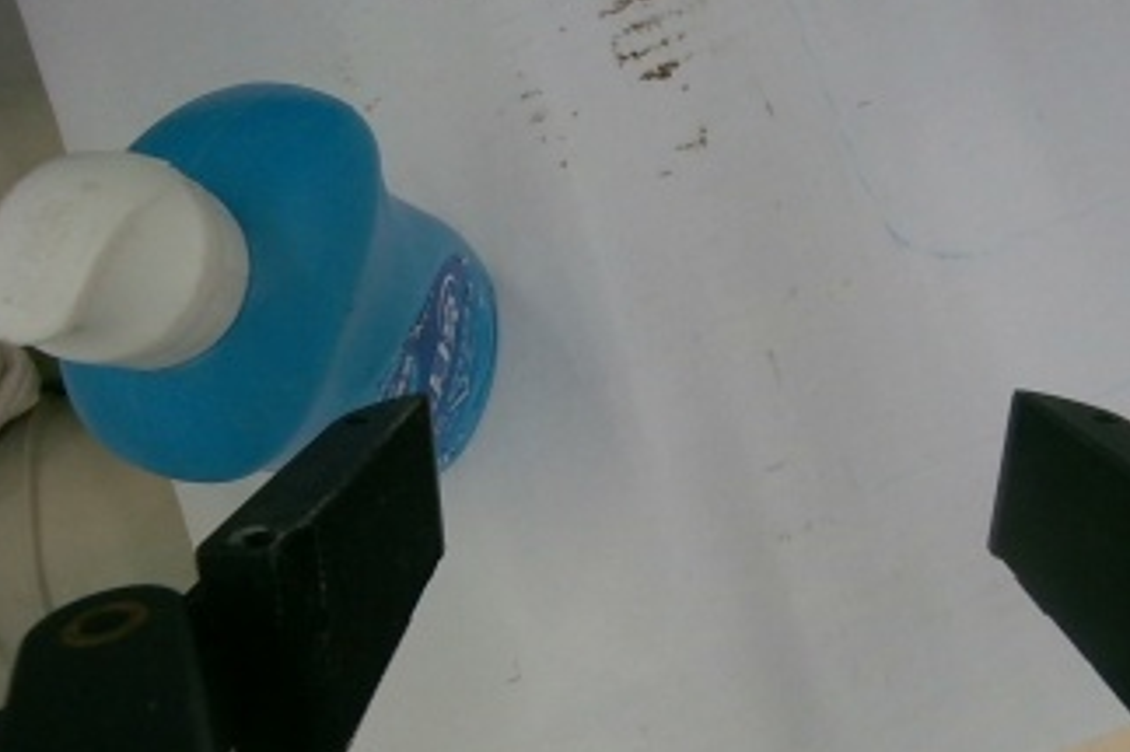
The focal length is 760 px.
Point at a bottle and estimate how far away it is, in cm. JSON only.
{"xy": [243, 295], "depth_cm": 12.7}
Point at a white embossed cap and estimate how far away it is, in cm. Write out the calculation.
Position in the image: (113, 264)
Edge pixels: (85, 360), (144, 159)
Span in pixels = √((144 − 85)² + (360 − 159)²) = 209 px
Actual span ≈ 3.1 cm
Distance = focal length × actual span / span in pixels = 760 × 3.1 / 209 = 11.3 cm
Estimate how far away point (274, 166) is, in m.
0.14
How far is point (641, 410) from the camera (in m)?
0.30
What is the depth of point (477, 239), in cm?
30.5
